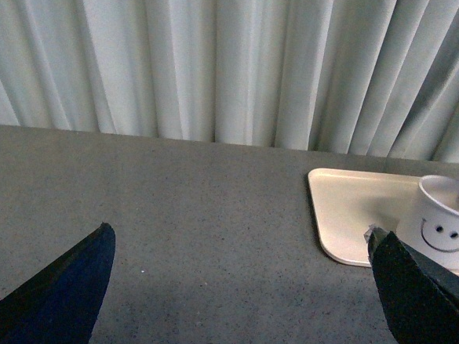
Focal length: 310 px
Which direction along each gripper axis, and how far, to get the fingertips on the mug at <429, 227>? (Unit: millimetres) 269 millimetres right, then 191 millimetres down, then 226 millimetres forward.
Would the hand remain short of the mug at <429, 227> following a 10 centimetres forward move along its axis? Yes.
